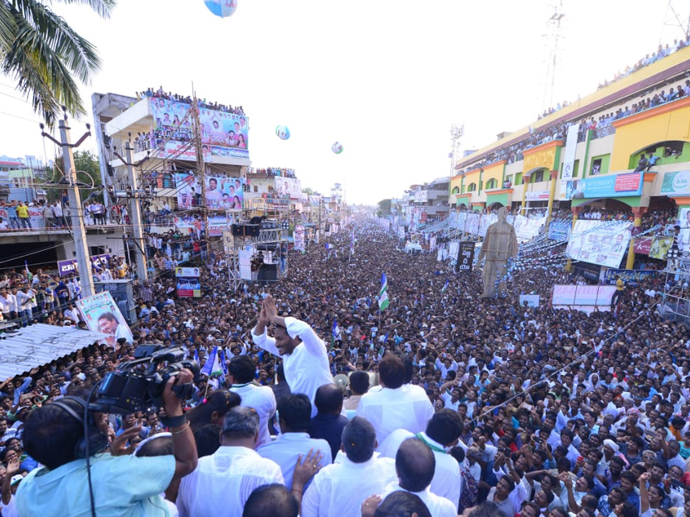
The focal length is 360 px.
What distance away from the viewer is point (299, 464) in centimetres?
220

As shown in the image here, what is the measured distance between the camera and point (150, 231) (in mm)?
21136

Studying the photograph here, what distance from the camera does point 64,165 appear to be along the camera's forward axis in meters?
9.20

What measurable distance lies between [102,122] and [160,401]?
114ft

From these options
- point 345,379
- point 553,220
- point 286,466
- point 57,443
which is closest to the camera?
point 57,443

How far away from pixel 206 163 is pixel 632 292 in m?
26.4

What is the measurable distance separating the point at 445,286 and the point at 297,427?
12.7 meters

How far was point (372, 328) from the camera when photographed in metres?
9.74

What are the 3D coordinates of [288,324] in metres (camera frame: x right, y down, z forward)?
(-0.50, 0.58, 3.15)

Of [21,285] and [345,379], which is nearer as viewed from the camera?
[345,379]

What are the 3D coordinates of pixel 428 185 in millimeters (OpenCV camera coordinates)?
(12195, -10719, 52676)

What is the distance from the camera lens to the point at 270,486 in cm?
183

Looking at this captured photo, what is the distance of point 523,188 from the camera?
24550 millimetres

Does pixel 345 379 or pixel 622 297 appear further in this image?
pixel 622 297

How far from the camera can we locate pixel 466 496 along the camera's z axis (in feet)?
10.1

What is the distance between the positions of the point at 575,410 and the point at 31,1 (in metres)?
12.2

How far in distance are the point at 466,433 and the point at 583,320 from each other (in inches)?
305

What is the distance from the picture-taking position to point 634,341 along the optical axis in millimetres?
8517

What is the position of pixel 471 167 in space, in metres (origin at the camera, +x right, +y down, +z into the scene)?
(14.90, -10.75, 42.30)

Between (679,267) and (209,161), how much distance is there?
26.8 metres

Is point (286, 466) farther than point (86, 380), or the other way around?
point (86, 380)

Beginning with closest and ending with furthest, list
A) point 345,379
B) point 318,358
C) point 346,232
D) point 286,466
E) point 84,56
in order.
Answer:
point 286,466 → point 318,358 → point 345,379 → point 84,56 → point 346,232

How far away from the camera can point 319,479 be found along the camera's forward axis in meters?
2.08
